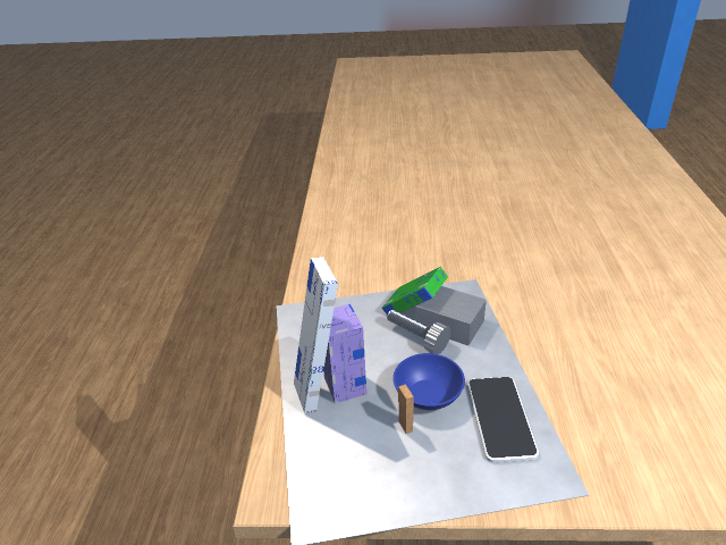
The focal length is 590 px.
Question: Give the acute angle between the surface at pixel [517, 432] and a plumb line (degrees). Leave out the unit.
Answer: 90

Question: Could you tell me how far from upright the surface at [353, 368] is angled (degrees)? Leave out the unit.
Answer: 0

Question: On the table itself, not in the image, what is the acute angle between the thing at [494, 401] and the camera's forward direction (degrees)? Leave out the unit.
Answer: 1

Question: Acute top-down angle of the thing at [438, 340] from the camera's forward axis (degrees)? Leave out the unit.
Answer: 48

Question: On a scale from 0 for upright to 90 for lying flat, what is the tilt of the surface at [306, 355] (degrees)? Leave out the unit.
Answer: 12

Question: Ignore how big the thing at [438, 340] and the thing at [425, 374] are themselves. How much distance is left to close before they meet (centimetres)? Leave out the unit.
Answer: 2

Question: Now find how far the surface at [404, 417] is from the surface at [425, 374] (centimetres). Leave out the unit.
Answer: 11

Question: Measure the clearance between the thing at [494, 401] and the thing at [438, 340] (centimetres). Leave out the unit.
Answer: 7

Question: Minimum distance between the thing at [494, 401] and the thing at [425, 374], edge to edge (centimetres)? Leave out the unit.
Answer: 2

